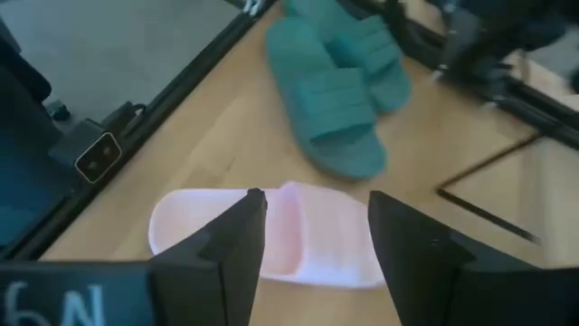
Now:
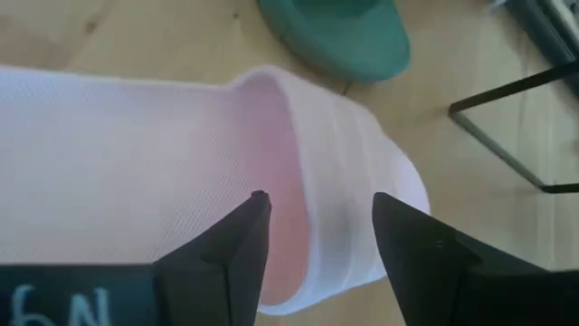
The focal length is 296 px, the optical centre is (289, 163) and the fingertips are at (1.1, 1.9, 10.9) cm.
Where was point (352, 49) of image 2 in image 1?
[348, 163]
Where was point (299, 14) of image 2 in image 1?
[317, 151]
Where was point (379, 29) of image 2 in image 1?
[364, 150]
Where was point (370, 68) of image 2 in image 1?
[360, 172]
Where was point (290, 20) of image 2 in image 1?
[312, 155]
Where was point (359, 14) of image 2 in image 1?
[353, 143]
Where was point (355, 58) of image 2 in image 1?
[350, 168]
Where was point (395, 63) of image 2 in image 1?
[376, 168]
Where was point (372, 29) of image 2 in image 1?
[360, 151]
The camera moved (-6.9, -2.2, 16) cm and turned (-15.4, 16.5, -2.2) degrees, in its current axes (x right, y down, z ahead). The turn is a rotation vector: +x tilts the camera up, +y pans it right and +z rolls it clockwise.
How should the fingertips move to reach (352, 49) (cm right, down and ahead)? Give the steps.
Match in image 1: (348, 163)
Lens distortion: small
Without the rotation = (348, 163) rotated by (15.4, -16.5, 2.2) degrees = (264, 82)
Shift in x = 264 - 352 = -88 px
Pixels from centre = 264 - 289 = -25 px
Depth = (focal length * move right - pixels from centre * move ahead) / shift = (296 * (-6.9) - (-25) * 16) / (-88) = (-2042.4 - (-400)) / (-88) = -1642.4 / (-88) = 18.7 cm
Right of the camera = (x - centre x) * depth / focal length = (352 - 289) * 18.7 / 296 = 4.0 cm
Down from the camera = (y - centre y) * depth / focal length = (49 - 163) * 18.7 / 296 = -7.2 cm
Offset = (right, down, depth) - fingertips = (4.0, -7.2, 18.7) - (1.1, 1.9, 10.9) = (2.9, -9.1, 7.8) cm
Would the fingertips close on that exact spot? no
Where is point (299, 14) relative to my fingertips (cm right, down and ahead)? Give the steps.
Match in image 1: (317, 151)
Lens distortion: small
Without the rotation = (317, 151) rotated by (15.4, -16.5, 2.2) degrees = (232, 67)
Shift in x = 232 - 299 = -67 px
Pixels from centre = 232 - 289 = -57 px
Depth = (focal length * move right - pixels from centre * move ahead) / shift = (296 * (-6.9) - (-57) * 16) / (-67) = (-2042.4 - (-912)) / (-67) = -1130.4 / (-67) = 16.9 cm
Right of the camera = (x - centre x) * depth / focal length = (299 - 289) * 16.9 / 296 = 0.6 cm
Down from the camera = (y - centre y) * depth / focal length = (14 - 163) * 16.9 / 296 = -8.5 cm
Offset = (right, down, depth) - fingertips = (0.6, -8.5, 16.9) - (1.1, 1.9, 10.9) = (-0.5, -10.4, 6.0) cm
Would the fingertips close on that exact spot? no
